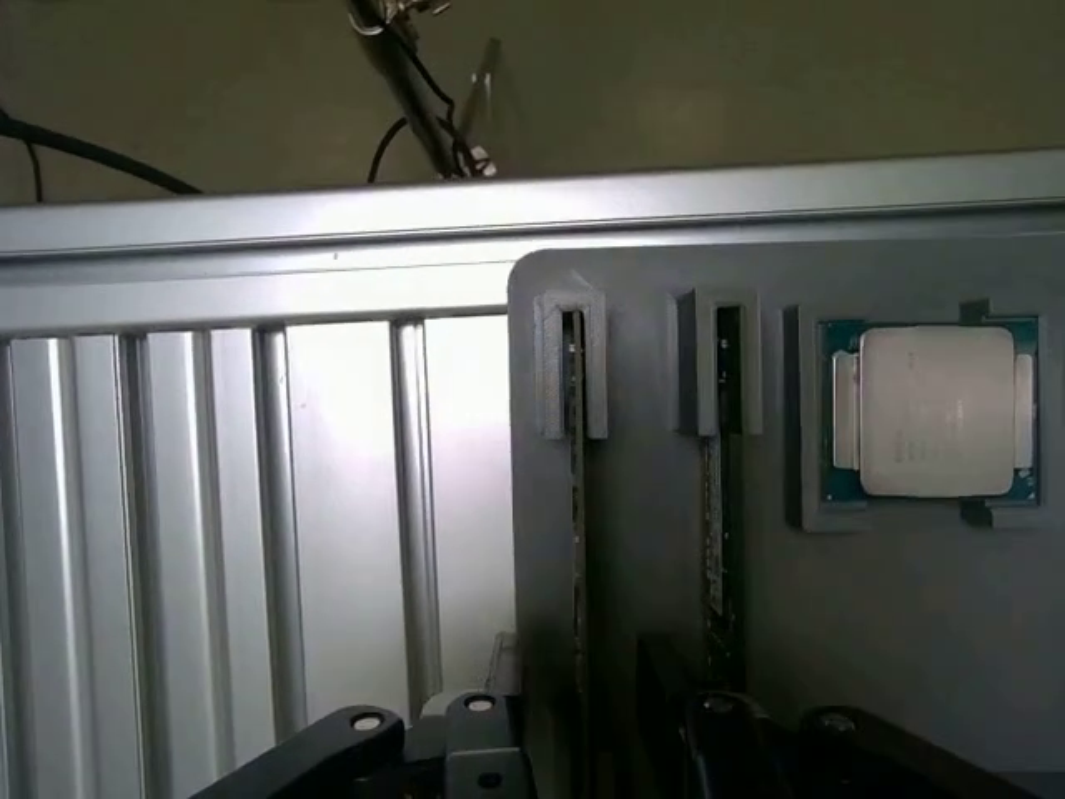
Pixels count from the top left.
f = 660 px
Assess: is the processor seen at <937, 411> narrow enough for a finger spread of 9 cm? Yep
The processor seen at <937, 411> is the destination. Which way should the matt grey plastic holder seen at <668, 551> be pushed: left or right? Right
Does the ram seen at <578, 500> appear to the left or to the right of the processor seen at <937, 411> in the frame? Left
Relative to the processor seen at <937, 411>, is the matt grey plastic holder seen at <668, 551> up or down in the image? Down
